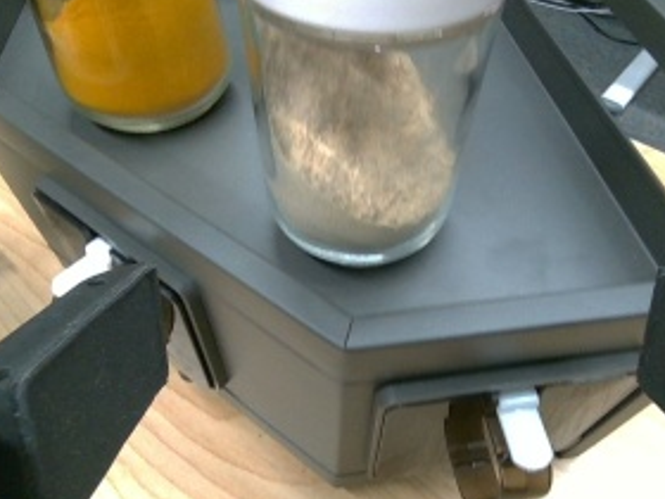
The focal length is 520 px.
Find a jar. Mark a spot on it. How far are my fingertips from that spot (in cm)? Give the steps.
Where the fingertips would meet: pixel (396, 277), depth ≈ 11.2 cm
Jar: pixel (127, 15), depth ≈ 18.3 cm
Forward = object depth − fingertip depth = 18.3 − 11.2 = 7.1 cm
Right of the fingertips ≈ -9.0 cm
Down from the fingertips ≈ -8.9 cm
Total distance = √(forward² + right² + down²) = √(7.1² + (-9.0)² + (-8.9)²) = 14.5 cm
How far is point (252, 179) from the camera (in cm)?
20.8
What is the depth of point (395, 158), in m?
0.141
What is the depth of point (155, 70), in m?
0.200
